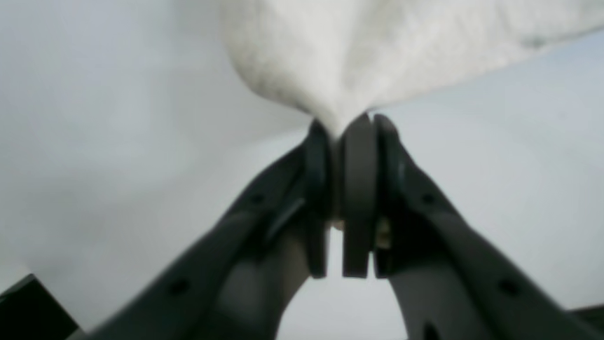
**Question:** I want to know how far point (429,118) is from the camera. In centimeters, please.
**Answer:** About 16.8 centimeters.

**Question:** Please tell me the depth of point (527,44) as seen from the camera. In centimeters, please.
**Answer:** Looks like 13.4 centimeters.

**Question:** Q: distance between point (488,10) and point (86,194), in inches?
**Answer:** My estimate is 11.0 inches.

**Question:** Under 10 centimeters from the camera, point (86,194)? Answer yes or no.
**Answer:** no

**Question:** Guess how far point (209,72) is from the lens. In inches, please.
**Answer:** 8.0 inches from the camera.

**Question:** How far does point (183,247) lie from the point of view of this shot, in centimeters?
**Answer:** 27.6 centimeters or so.

